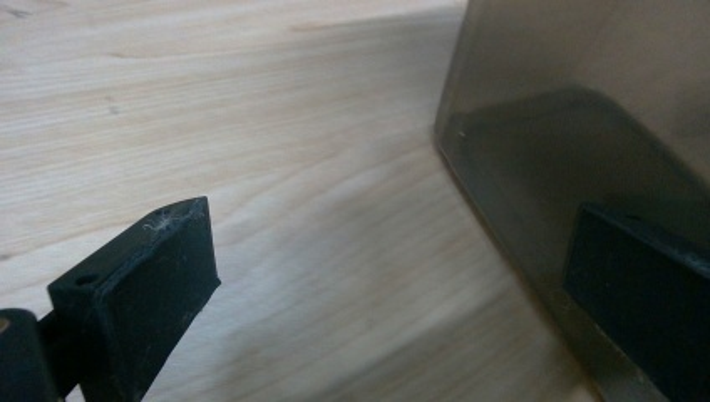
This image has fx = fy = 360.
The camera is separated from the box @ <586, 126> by 8.4cm.
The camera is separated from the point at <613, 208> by 8.4cm.
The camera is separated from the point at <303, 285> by 12.7cm.
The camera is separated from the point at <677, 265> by 6.4cm.
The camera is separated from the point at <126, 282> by 6.1cm.
